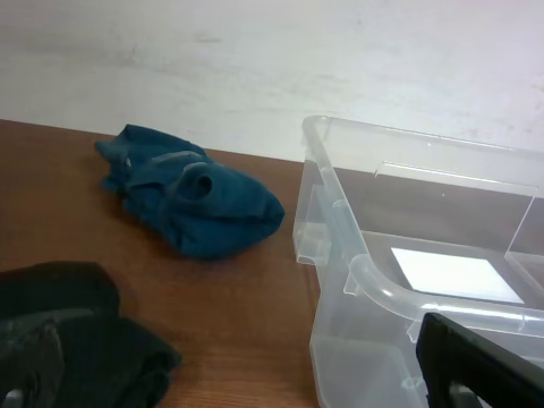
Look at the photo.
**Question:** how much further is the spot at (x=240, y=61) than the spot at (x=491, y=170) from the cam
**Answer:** 12.8cm.

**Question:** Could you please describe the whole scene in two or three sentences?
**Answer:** A crumpled teal cloth lies on a brown wooden surface in front of a pale wall, with a dark bundle of fabric at the lower left. On the right is an empty-looking see-through plastic bin with a bright white rectangle visible at its bottom. Part of a black gripper shows at the lower right edge.

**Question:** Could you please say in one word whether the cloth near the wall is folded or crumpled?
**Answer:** Crumpled

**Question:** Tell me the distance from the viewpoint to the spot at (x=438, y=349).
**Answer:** 8.9cm.

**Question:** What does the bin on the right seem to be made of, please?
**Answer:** Clear plastic

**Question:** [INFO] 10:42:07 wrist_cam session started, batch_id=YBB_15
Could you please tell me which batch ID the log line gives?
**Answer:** The batch ID in the log line is YBB_15.

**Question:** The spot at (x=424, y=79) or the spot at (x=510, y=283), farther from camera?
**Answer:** The spot at (x=424, y=79).

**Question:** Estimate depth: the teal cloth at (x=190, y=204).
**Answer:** 35.3cm.

